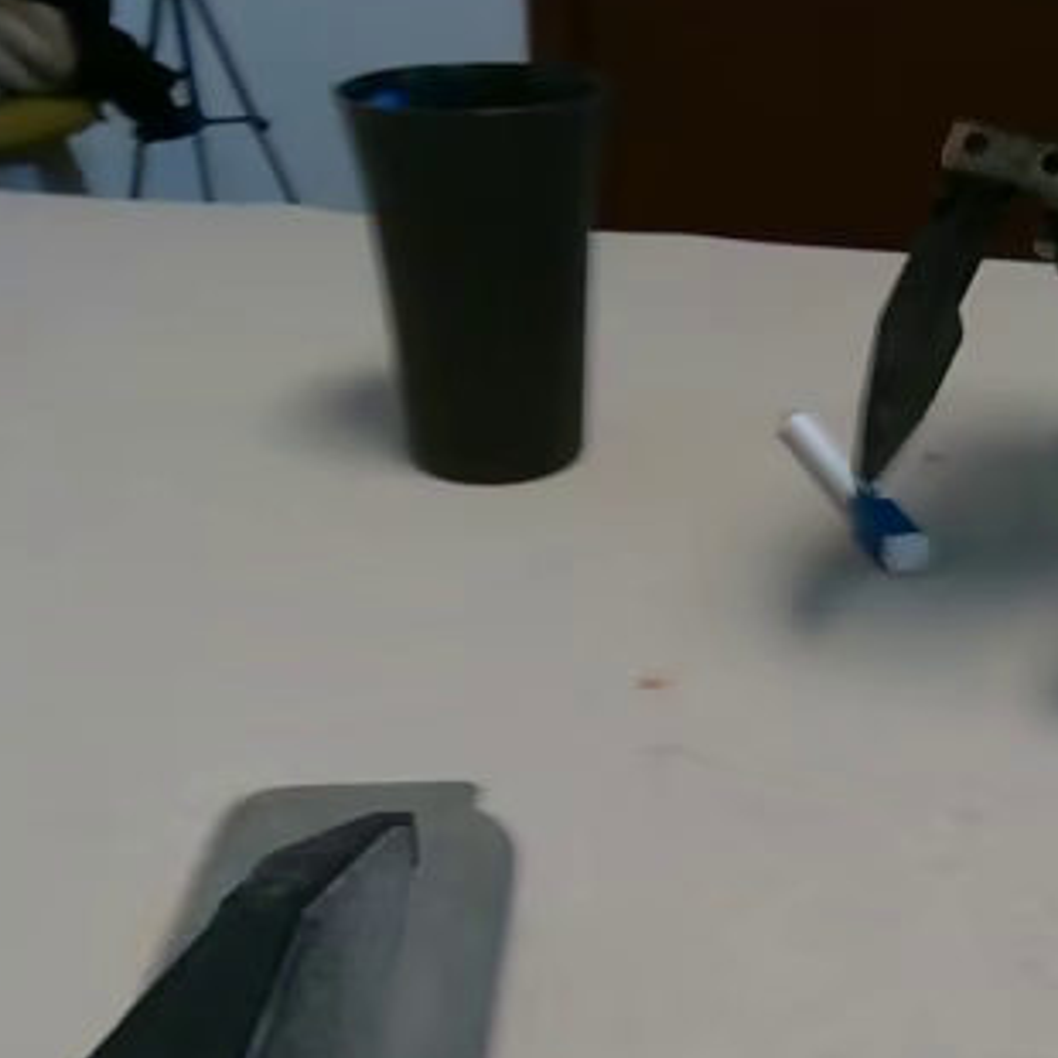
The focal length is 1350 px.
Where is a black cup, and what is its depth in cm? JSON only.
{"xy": [472, 151], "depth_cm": 37.0}
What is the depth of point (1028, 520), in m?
0.417
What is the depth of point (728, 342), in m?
0.551
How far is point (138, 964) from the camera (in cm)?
25.6
